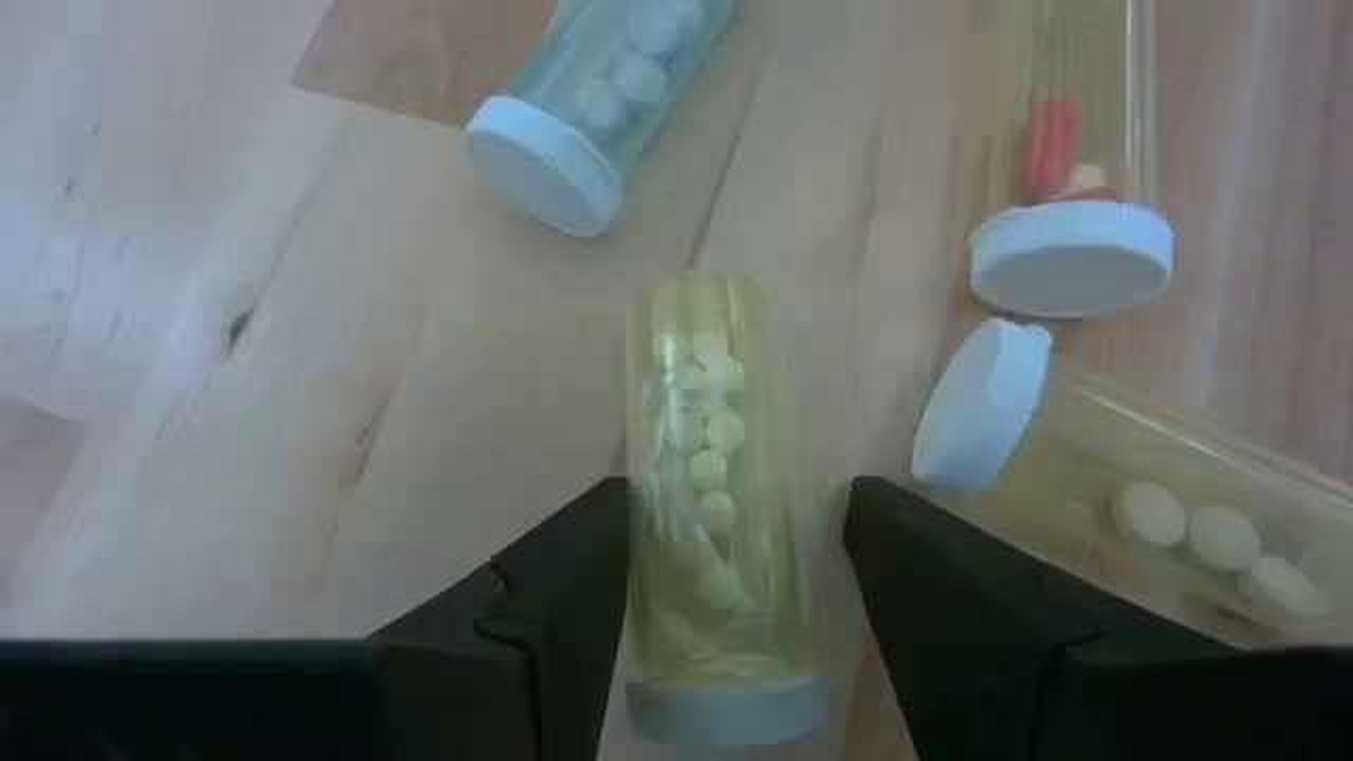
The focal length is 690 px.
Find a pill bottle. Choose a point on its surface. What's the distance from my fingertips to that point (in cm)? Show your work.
Where the fingertips would meet: pixel (745, 500), depth ~ 10.9 cm
Pill bottle: pixel (726, 694), depth ~ 8.3 cm
Forward = object depth - fingertip depth = 8.3 - 10.9 = -2.6 cm
Right of the fingertips ~ -0.5 cm
Down from the fingertips ~ 1.9 cm
Straight-line distance = sqrt(forward**2 + right**2 + down**2) = sqrt((-2.6)**2 + (-0.5)**2 + 1.9**2) = 3.3 cm
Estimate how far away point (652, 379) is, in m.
0.097
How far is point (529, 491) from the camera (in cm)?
9.8
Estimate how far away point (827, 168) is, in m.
0.104
